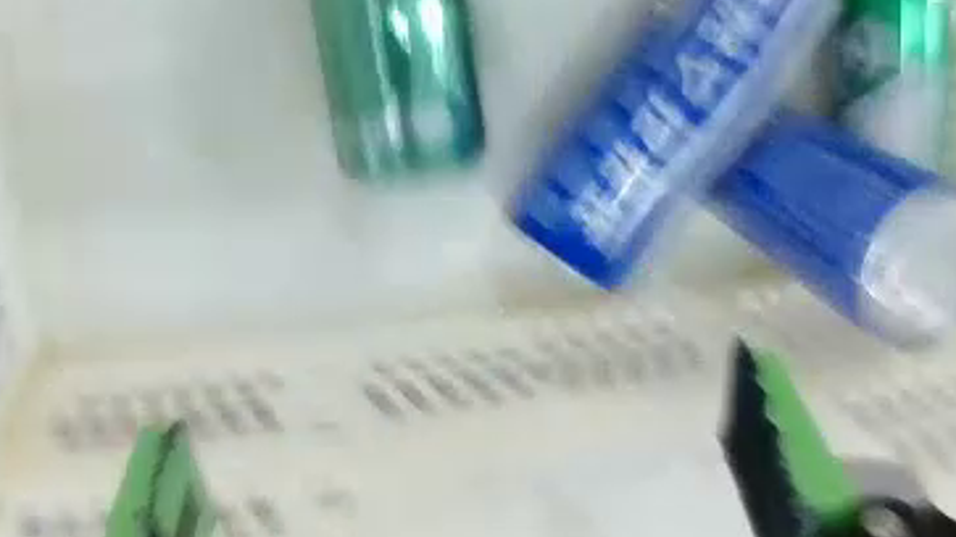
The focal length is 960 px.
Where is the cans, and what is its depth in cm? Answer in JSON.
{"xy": [664, 135], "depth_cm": 30.9}
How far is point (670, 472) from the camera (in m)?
0.264
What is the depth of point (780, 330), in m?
0.345
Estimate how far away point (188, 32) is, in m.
0.326
